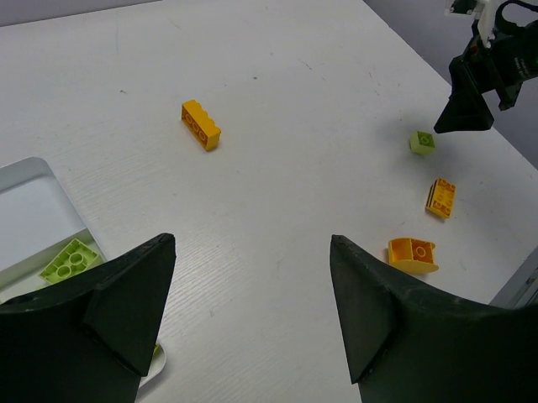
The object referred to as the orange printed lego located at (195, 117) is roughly 7.1 cm long.
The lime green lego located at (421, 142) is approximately 4.0 cm in width.
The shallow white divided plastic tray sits 35.8 cm from the camera.
